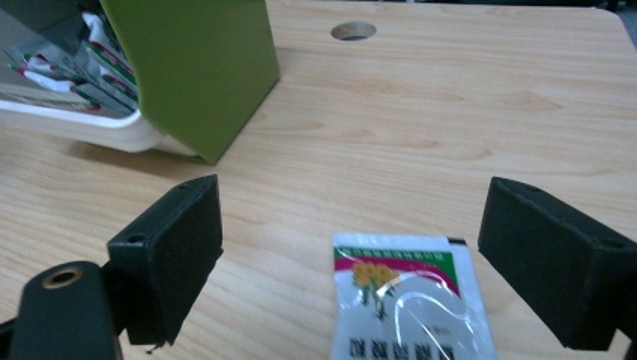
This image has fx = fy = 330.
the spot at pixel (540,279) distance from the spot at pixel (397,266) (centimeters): 8.7
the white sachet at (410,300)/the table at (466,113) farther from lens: table
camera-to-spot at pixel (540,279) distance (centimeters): 7.5
